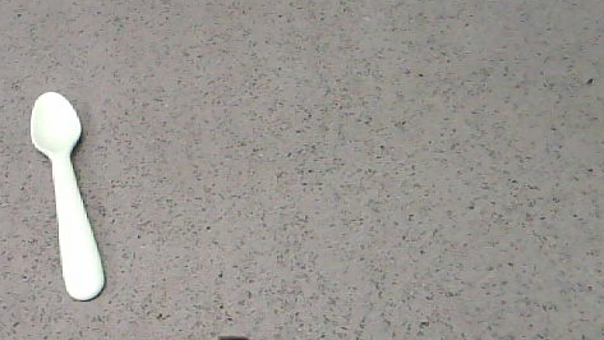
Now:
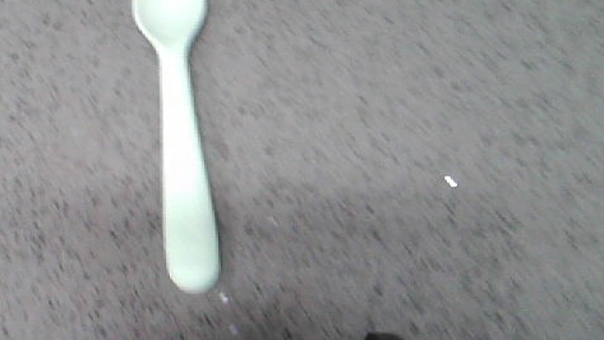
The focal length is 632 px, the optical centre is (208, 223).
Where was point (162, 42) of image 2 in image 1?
[52, 152]
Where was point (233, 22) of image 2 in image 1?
[102, 137]
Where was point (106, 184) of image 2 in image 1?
[17, 246]
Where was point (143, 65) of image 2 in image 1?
[40, 170]
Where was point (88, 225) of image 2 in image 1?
[4, 273]
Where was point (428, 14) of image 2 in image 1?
[230, 114]
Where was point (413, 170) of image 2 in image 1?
[234, 200]
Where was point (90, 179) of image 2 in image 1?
[4, 244]
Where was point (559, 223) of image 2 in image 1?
[337, 213]
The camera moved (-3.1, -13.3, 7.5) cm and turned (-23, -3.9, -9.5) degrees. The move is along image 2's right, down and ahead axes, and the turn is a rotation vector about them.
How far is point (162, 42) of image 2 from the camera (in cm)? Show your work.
In image 1: (52, 152)
Lens distortion: small
With the camera's turn undone = (52, 152) rotated by (23, 3.9, 9.5) degrees = (116, -155)
Shift in y = -155 − 42 = -197 px
Pixels from centre = -155 − 223 = -378 px
Depth = (focal length × move down − pixels from centre × move ahead) / shift = (632 × (-13.3) − (-378) × 7.5) / (-197) = (-8405.6 − (-2835)) / (-197) = -5570.6 / (-197) = 28.3 cm
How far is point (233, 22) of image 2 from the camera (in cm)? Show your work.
In image 1: (102, 137)
Lens distortion: small
With the camera's turn undone = (102, 137) rotated by (23, 3.9, 9.5) degrees = (174, -166)
Shift in y = -166 − 22 = -188 px
Pixels from centre = -166 − 223 = -389 px
Depth = (focal length × move down − pixels from centre × move ahead) / shift = (632 × (-13.3) − (-389) × 7.5) / (-188) = (-8405.6 − (-2917.5)) / (-188) = -5488.1 / (-188) = 29.2 cm
